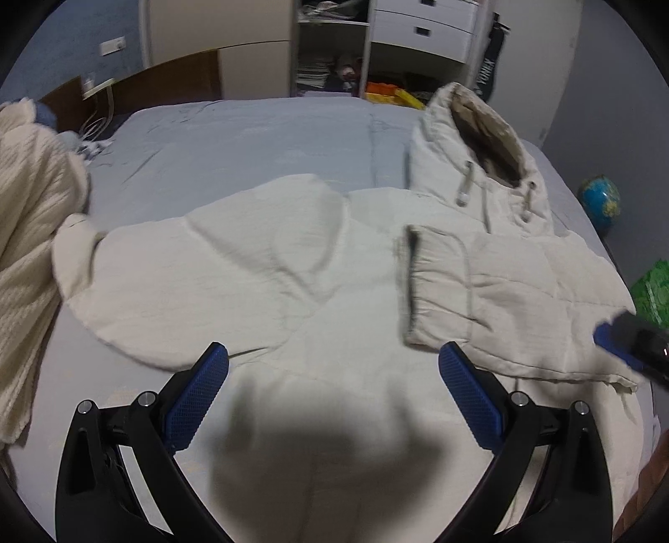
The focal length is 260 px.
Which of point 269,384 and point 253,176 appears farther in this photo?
point 253,176

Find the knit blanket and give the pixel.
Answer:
[29,251]

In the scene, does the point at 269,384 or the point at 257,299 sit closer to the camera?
the point at 269,384

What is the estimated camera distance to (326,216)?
0.768ft

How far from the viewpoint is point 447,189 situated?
0.971ft

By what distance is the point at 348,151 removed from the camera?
0.438 m

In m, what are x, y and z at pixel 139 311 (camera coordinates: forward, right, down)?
(0.189, -0.183, 0.036)

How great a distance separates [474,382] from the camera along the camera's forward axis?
0.247 feet

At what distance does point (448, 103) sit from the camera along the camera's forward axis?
1.191 ft

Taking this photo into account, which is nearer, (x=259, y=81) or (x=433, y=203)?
(x=433, y=203)

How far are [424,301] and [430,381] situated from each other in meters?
0.064

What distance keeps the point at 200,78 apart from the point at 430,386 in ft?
3.373

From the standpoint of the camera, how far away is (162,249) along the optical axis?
0.239 m

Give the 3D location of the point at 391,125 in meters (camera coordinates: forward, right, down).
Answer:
(0.524, 0.139, -0.351)

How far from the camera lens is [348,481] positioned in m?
0.128

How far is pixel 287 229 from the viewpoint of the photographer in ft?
0.715

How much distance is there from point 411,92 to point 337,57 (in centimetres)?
50.2

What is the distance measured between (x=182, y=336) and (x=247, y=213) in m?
0.128

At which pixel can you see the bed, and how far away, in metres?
[251,137], 0.463 metres
